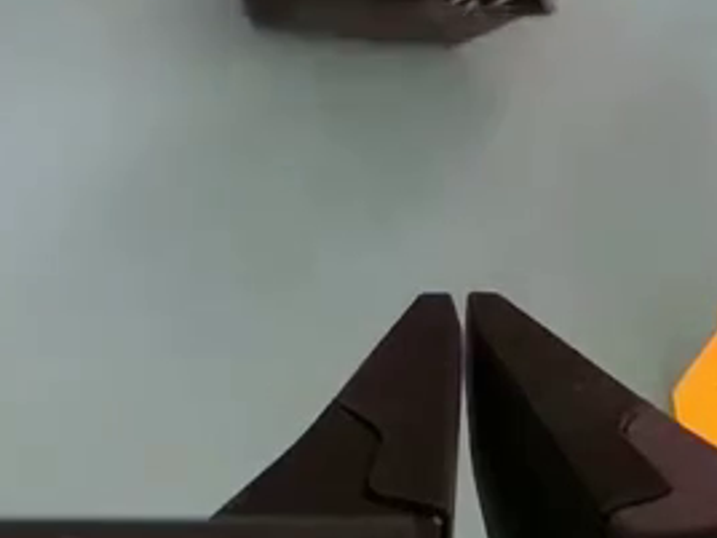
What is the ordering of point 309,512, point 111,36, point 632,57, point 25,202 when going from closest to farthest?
point 309,512 → point 25,202 → point 111,36 → point 632,57

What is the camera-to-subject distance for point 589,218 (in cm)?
40.0

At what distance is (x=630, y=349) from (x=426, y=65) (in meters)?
0.163

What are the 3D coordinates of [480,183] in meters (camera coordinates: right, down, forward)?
(0.055, -0.039, 0.389)

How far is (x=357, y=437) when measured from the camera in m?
0.071

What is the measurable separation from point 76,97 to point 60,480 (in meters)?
0.149

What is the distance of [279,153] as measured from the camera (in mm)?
361

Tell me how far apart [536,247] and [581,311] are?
0.112 ft

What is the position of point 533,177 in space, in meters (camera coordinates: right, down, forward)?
(0.082, -0.043, 0.401)

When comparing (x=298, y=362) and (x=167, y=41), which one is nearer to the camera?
(x=298, y=362)

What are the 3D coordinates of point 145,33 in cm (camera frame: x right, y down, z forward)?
(-9.1, -10.1, 37.0)

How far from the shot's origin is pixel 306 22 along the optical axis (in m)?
0.395

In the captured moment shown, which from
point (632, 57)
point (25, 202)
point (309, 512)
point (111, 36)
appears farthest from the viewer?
point (632, 57)

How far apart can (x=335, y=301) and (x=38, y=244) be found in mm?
108

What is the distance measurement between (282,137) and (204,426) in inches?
5.08

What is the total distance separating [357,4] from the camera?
0.383 meters

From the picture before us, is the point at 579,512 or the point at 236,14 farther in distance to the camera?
the point at 236,14

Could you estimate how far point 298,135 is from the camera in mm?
370

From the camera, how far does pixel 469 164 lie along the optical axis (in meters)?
0.393

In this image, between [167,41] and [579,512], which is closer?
[579,512]

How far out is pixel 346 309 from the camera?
0.335 metres

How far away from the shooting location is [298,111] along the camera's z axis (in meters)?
0.376

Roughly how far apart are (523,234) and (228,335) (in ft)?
0.466
